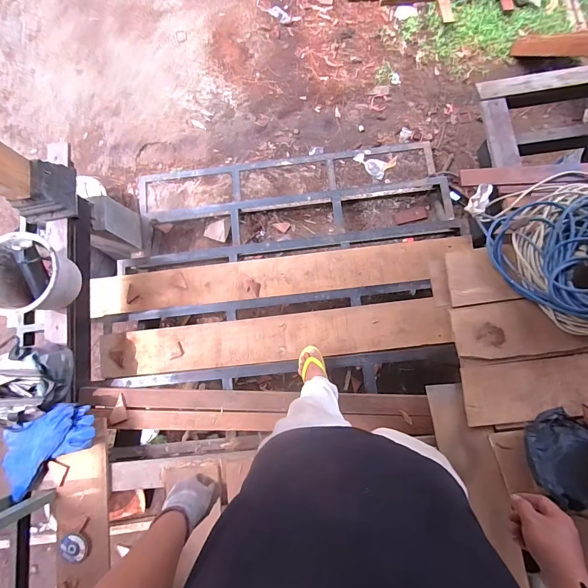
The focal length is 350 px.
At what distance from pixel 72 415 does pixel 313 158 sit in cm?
169.3

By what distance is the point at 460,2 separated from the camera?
2105 millimetres

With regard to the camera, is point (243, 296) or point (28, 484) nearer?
point (28, 484)

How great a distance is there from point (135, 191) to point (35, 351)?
1.170m

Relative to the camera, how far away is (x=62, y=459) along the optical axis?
3.952 feet

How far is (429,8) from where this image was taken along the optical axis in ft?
6.983

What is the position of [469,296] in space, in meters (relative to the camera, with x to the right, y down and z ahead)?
(0.586, 0.009, 1.167)

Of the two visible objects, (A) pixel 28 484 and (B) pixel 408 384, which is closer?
(A) pixel 28 484

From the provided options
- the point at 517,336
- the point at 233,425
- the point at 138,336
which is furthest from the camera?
the point at 138,336

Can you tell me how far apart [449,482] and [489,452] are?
2.417 ft

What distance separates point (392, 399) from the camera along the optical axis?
4.086ft

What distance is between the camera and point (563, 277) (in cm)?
103.6

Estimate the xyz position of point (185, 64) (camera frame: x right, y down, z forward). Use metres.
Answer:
(-0.669, -1.409, 2.142)

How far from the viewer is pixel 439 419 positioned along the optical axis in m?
1.137

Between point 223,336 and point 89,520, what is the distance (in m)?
0.763

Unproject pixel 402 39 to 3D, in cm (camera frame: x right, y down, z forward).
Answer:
(65.5, -153.8, 210.9)

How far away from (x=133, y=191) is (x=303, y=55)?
1.315m

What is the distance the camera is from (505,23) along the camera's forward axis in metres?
2.094

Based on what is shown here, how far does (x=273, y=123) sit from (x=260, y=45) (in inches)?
19.81

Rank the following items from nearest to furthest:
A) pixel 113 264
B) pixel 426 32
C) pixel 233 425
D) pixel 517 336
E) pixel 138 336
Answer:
pixel 517 336
pixel 233 425
pixel 138 336
pixel 113 264
pixel 426 32

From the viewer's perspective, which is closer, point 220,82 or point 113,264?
point 113,264

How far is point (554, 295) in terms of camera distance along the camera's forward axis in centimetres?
105.8

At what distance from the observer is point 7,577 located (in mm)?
1199
